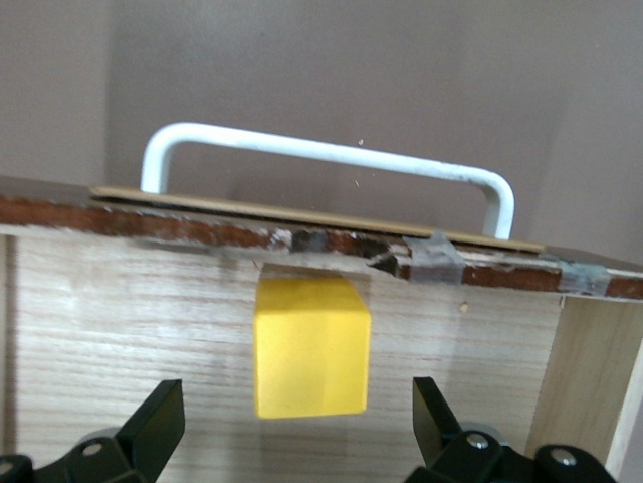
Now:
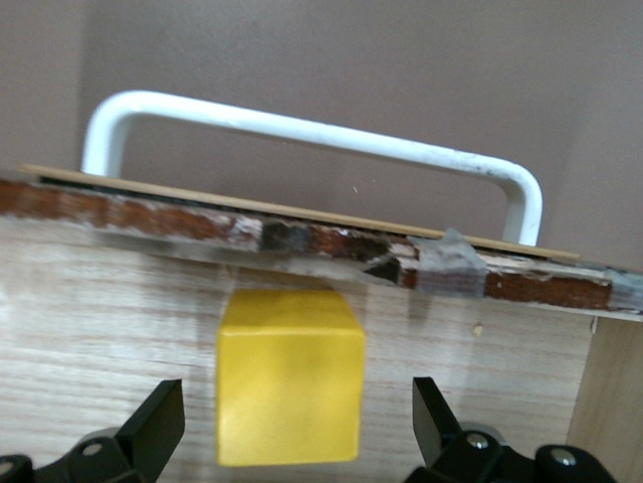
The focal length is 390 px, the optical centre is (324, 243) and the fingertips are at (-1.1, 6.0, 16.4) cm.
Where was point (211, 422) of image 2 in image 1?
[243, 388]
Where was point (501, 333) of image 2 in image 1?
[484, 310]
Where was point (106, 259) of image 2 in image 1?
[153, 256]
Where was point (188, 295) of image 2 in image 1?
[221, 284]
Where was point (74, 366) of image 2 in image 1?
[129, 345]
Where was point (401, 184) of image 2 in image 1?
[398, 177]
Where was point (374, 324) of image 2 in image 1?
[376, 304]
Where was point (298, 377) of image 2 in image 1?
[318, 350]
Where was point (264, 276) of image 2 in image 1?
[284, 267]
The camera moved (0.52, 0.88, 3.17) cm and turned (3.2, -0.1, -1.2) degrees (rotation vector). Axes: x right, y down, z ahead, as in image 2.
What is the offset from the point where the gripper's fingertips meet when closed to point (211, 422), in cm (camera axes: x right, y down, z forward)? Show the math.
Match in image 1: (243, 388)
Lens distortion: small
Without the rotation = (243, 388) rotated by (-3.2, 0.1, 1.2) degrees = (239, 412)
Shift in x = 239 - 211 = 28 px
Pixels from centre = 239 - 324 = -85 px
Depth = (focal length * move right - pixels from centre * move ahead) / shift = (390 * 0.52 - (-85) * 3.17) / 28 = (202.8 - (-269.45)) / 28 = 472.25 / 28 = 16.9 cm
Right of the camera = (x - centre x) * depth / focal length = (211 - 324) * 16.9 / 390 = -4.9 cm
Down from the camera = (y - centre y) * depth / focal length = (422 - 243) * 16.9 / 390 = 7.8 cm
Offset = (right, down, depth) - fingertips = (-4.9, 7.8, 16.9) - (-1.1, 6.0, 16.4) = (-3.8, 1.8, 0.5) cm
Would closing now pinch that exact spot? no
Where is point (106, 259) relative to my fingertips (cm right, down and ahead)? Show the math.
Match in image 1: (153, 256)
Lens distortion: small
Without the rotation = (153, 256) rotated by (-3.2, 0.1, 1.2) degrees = (153, 274)
Shift in x = 153 - 106 = 47 px
Pixels from centre = 153 - 324 = -171 px
Depth = (focal length * move right - pixels from centre * move ahead) / shift = (390 * 0.52 - (-171) * 3.17) / 47 = (202.8 - (-542.07)) / 47 = 744.87 / 47 = 15.8 cm
Right of the camera = (x - centre x) * depth / focal length = (106 - 324) * 15.8 / 390 = -8.8 cm
Down from the camera = (y - centre y) * depth / focal length = (259 - 243) * 15.8 / 390 = 0.6 cm
Offset = (right, down, depth) - fingertips = (-8.8, 0.6, 15.8) - (-1.1, 6.0, 16.4) = (-7.7, -5.4, -0.6) cm
Would closing now pinch that exact spot? no
